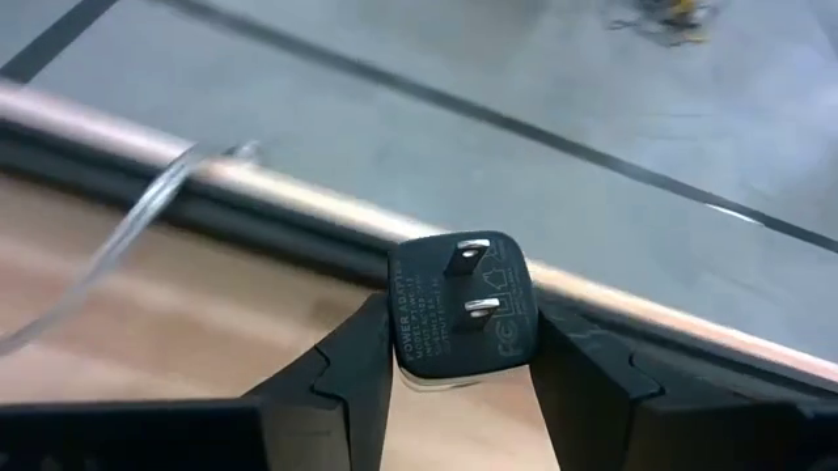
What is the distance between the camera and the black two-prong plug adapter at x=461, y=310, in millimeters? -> Depth: 90 mm.
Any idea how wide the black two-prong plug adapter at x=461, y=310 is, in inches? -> Just about 1.2 in.
